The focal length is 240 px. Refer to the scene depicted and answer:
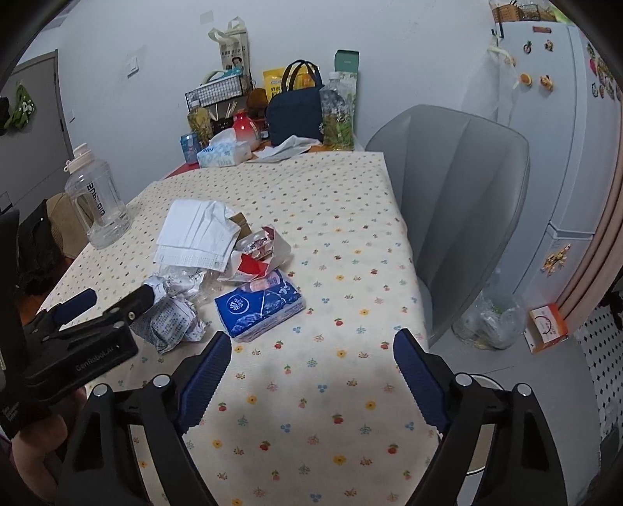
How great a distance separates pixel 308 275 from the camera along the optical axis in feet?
0.845

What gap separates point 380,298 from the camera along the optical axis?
8.85 inches

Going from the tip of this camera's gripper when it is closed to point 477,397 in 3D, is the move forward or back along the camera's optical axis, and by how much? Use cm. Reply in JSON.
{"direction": "back", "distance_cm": 7.2}

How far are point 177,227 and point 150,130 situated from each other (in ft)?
3.768

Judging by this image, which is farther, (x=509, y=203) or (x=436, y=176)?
(x=436, y=176)

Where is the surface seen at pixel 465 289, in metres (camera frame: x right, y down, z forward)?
(0.316, 0.046, 0.415)

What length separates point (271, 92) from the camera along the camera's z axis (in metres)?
0.691

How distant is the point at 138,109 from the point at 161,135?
0.762ft

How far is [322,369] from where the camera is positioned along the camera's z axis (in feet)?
0.582

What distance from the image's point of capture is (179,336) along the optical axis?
0.189m

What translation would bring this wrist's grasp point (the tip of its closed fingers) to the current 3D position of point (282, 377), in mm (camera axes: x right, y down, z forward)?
(-24, 52, 46)

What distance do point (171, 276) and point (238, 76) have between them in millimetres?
862

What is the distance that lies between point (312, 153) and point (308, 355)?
517 mm

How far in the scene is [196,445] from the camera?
0.426ft

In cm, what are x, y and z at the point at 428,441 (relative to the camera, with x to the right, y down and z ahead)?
(8.5, 12.7, 12.3)

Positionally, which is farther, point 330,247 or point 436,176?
point 436,176

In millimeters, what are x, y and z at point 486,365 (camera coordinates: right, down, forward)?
(767, 433, 775)

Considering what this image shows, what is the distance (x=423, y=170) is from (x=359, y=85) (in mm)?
561

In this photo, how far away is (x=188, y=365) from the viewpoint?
80 mm

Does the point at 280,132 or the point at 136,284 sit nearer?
the point at 136,284

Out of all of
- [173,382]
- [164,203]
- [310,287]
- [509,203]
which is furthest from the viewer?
[164,203]

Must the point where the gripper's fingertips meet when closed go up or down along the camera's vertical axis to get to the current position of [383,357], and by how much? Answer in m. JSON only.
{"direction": "down", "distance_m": 0.037}

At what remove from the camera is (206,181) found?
0.531m

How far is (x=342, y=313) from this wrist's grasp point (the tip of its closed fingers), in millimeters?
92

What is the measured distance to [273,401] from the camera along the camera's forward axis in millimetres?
160

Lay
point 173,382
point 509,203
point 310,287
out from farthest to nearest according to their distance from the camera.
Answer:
point 509,203, point 310,287, point 173,382

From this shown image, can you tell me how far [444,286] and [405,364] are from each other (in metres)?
0.500
